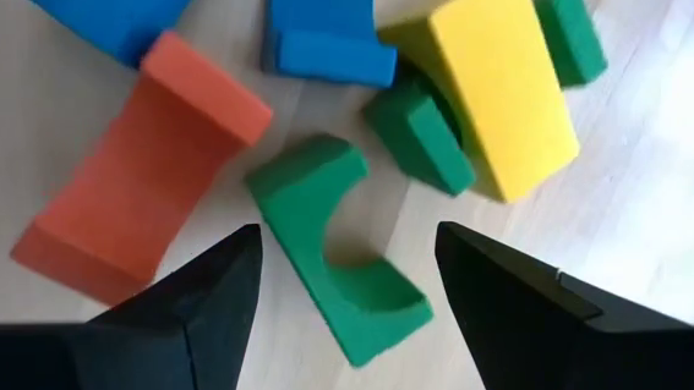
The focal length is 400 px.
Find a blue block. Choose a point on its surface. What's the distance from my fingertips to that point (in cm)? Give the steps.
Where the fingertips would meet: at (345, 249), depth ≈ 10.9 cm
Blue block: at (322, 45), depth ≈ 9.0 cm
Forward = object depth − fingertip depth = 9.0 − 10.9 = -1.9 cm
Right of the fingertips ≈ -0.7 cm
Down from the fingertips ≈ -5.0 cm
Straight-line distance = √(forward² + right² + down²) = √((-1.9)² + (-0.7)² + (-5.0)²) = 5.4 cm
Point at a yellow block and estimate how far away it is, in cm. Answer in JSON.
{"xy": [474, 42], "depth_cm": 10.0}
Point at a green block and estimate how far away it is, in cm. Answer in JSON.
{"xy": [373, 307], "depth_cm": 11.7}
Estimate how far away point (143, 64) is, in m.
0.085
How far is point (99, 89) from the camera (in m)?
0.108
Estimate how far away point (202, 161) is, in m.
0.100
